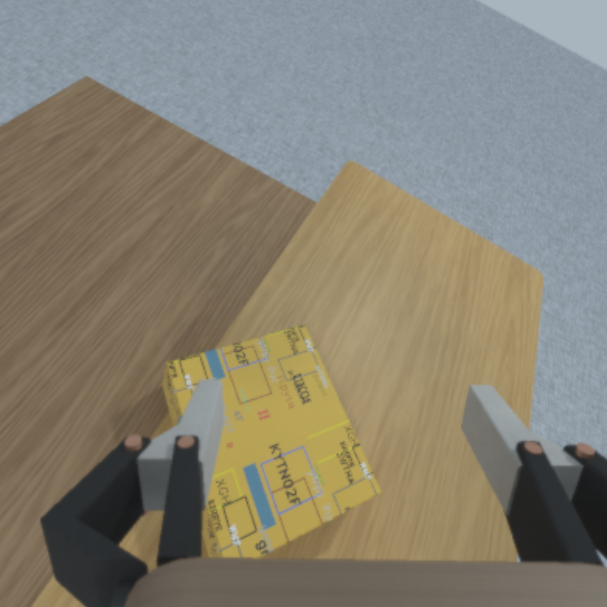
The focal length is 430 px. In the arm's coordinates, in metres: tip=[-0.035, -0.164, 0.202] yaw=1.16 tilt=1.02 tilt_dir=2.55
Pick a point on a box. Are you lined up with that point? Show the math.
Box: at (274, 443)
Spot straight below the gripper: (265, 466)
Gap right in the image ≈ 0.004 m
Gap up in the image ≈ 0.013 m
Image right, in the arm's axes = (cos(yaw), sin(yaw)) = (cos(1.16), sin(1.16)) = (0.399, 0.917)
Image up, in the arm's axes = (-sin(yaw), cos(yaw)) = (-0.917, 0.399)
Move = gap right * image right + gap up * image up = 0.004 * (0.399, 0.917) + 0.013 * (-0.917, 0.399) = (-0.010, 0.009) m
Target = tip + move = (-0.035, -0.164) + (-0.010, 0.009) = (-0.045, -0.155) m
Length of the move = sqrt((-0.010)^2 + 0.009^2) = 0.013 m
Lined up (within 0.02 m)? 0.013 < 0.02, so yes
